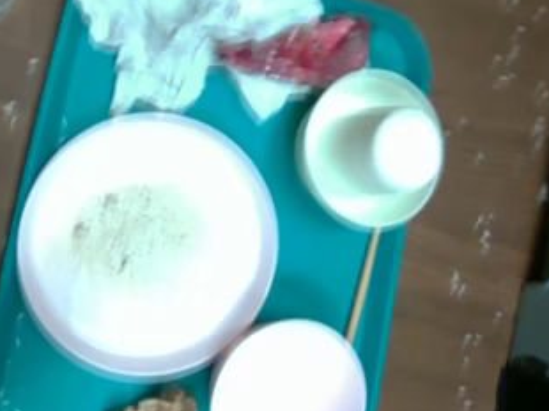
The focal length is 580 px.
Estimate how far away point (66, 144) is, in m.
0.415
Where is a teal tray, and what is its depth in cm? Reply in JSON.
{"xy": [43, 401], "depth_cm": 40.4}
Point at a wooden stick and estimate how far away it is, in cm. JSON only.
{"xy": [355, 319], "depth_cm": 47.4}
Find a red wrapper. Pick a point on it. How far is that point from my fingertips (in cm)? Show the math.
Where the fingertips would meet: pixel (218, 377), depth: about 9.5 cm
Red wrapper: pixel (316, 54), depth: about 45.3 cm
Forward = object depth - fingertip depth = 45.3 - 9.5 = 35.8 cm
Right of the fingertips: about 7.3 cm
Down from the fingertips: about -12.7 cm
Straight-line distance = sqrt(forward^2 + right^2 + down^2) = sqrt(35.8^2 + 7.3^2 + (-12.7)^2) = 38.7 cm
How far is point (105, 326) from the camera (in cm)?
41.5
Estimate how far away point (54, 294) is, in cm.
40.5
